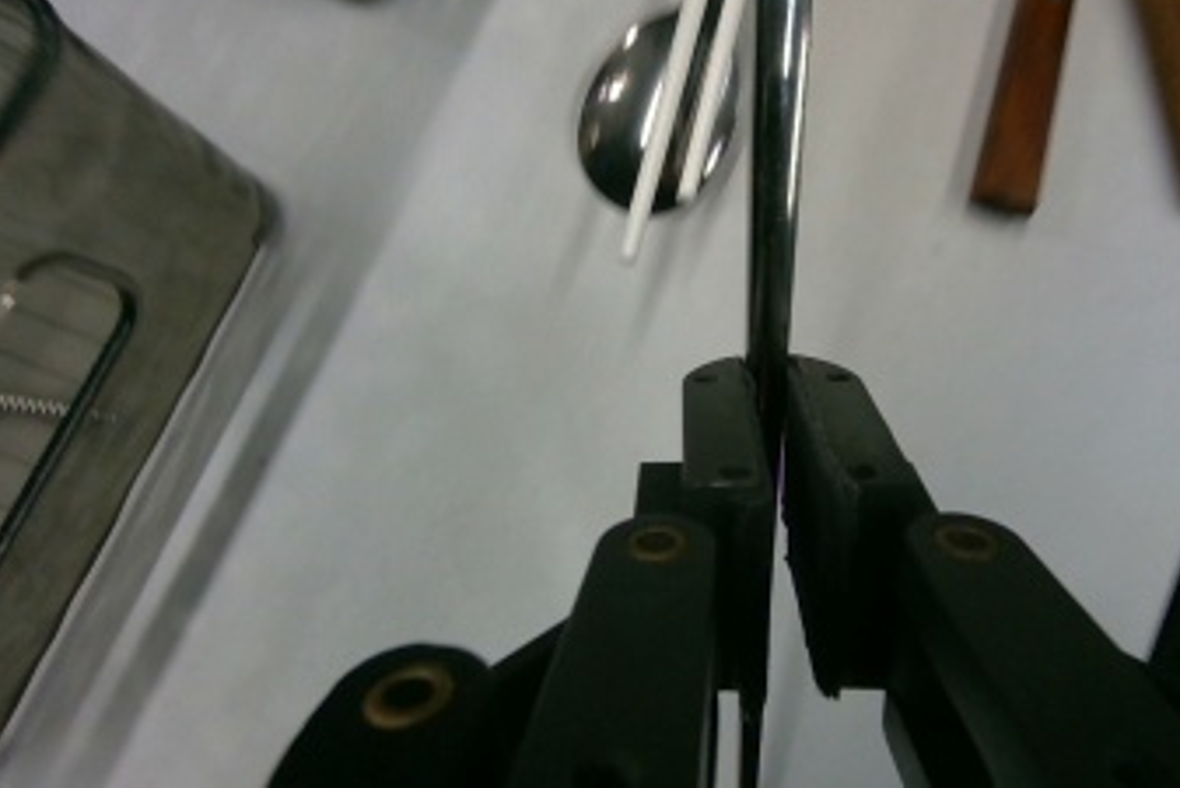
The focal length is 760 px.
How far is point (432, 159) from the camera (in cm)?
19.0
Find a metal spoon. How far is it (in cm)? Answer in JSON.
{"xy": [625, 96], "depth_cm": 19.3}
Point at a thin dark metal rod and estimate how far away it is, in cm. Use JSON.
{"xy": [782, 12], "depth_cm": 7.7}
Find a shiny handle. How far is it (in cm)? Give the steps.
Pixel: (1017, 138)
Edges: (1002, 70), (1057, 82)
Apparent size = √((1057 - 1002)² + (82 - 70)²) = 56 px
True size ≈ 1.4 cm
Distance from the camera = focal length × true size / apparent size = 760 × 1.4 / 56 = 19.0 cm
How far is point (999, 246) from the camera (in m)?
0.198
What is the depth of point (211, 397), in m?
0.179
